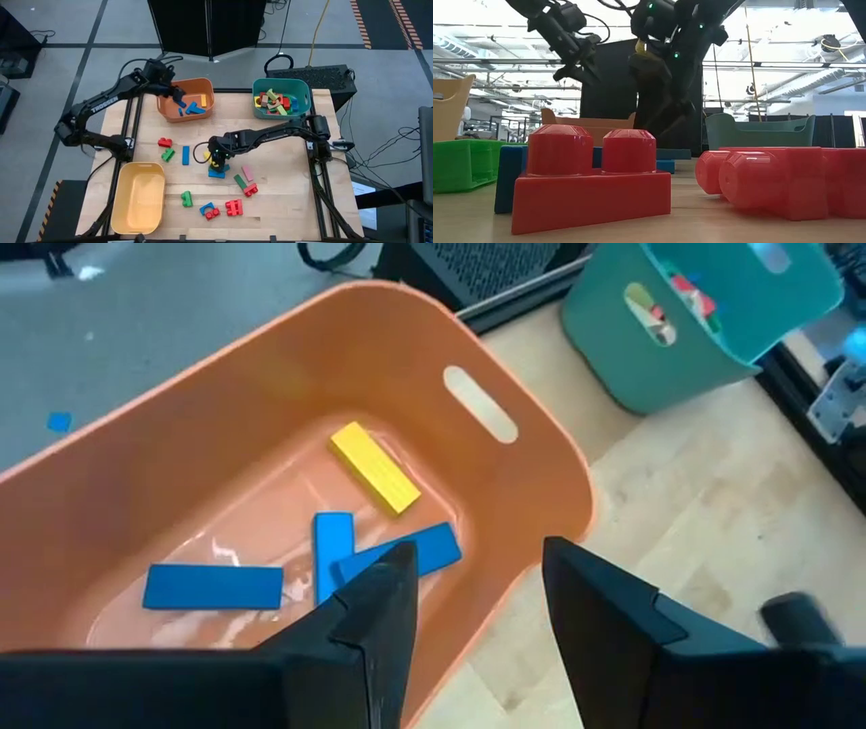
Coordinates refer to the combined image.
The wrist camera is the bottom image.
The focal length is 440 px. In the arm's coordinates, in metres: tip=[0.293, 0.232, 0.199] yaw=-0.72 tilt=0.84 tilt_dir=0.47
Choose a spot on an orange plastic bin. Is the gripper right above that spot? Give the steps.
Orange plastic bin: pixel (534, 472)
Where the gripper would land: (336, 636)
Gap right in the picture ≈ 0.096 m
Gap up in the picture ≈ 0.089 m
Picture right, in the arm's axes = (cos(yaw), sin(yaw)) = (cos(-0.72), sin(-0.72)) = (0.752, -0.659)
Picture up, in the arm's axes = (-sin(yaw), cos(yaw)) = (0.659, 0.752)
Move = gap right × picture right + gap up × picture up = 0.096 × (0.752, -0.659) + 0.089 × (0.659, 0.752) = (0.131, 0.004) m
Goal = tip + move = (0.293, 0.232) + (0.131, 0.004) = (0.424, 0.236) m
Distance to move = √(0.131² + 0.004²) = 0.131 m
Lined up (within 0.02 m)? 0.131 ≥ 0.02, so no
